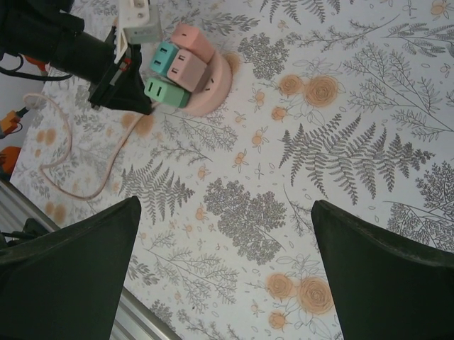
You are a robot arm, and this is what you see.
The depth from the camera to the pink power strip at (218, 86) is 0.380 m.
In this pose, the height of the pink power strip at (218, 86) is 0.035 m.
